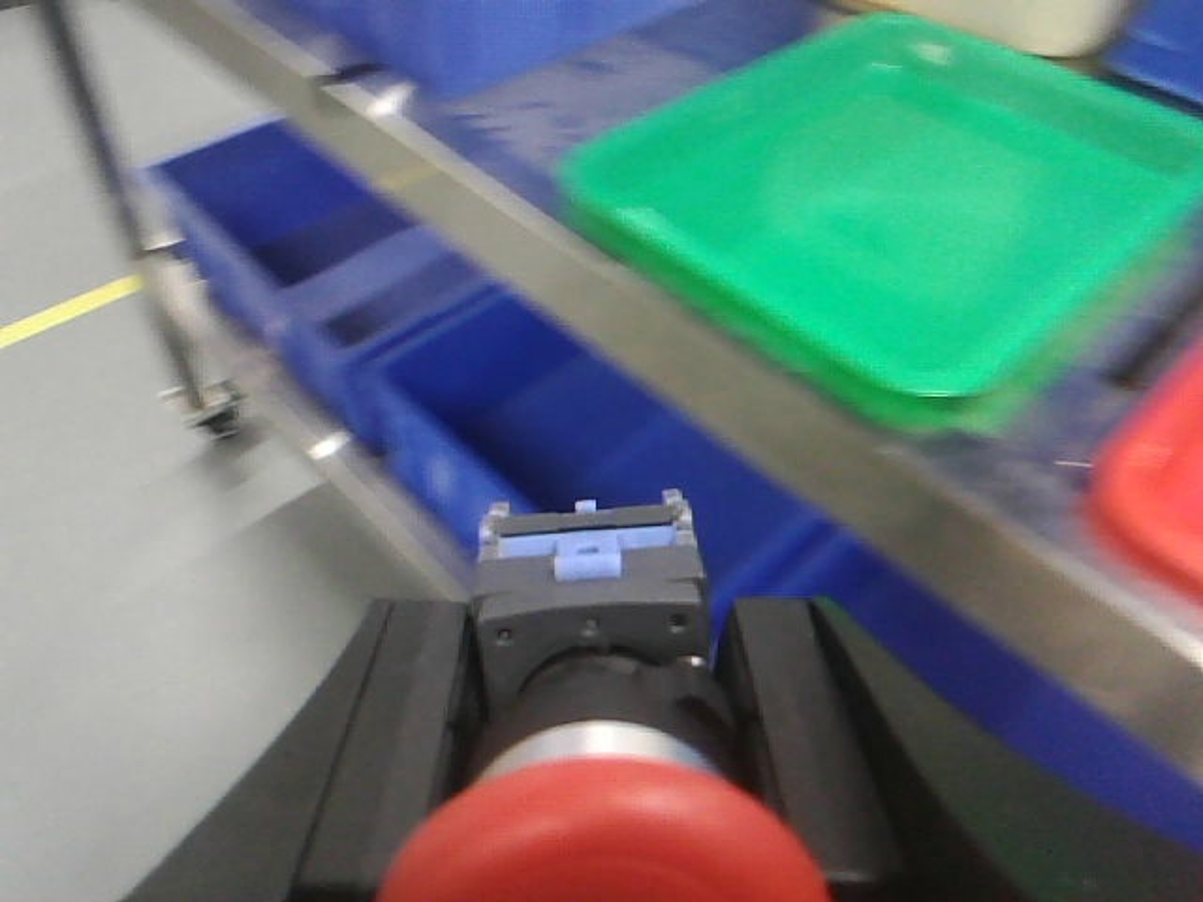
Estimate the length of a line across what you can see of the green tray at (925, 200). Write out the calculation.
Physical span ≈ 25.5 cm
Endpoints: (736, 76), (1101, 316)
Span in the image = sqrt((1101 - 736)^2 + (316 - 76)^2) = 437 px
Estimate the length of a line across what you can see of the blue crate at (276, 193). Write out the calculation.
Physical span ≈ 24.2 cm
Endpoints: (245, 132), (333, 302)
Span in the image = sqrt((333 - 245)^2 + (302 - 132)^2) = 191 px
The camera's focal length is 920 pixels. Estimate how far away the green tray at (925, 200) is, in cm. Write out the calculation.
Distance from the camera = focal length * physical span / span in the image = 920 * 25.5 / 437 = 53.7 cm
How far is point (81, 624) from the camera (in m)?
1.334
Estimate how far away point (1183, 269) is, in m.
0.489
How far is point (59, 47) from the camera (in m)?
1.043
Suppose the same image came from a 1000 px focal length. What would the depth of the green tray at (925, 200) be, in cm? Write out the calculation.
Distance from the camera = focal length * physical span / span in the image = 1000 * 25.5 / 437 = 58.4 cm
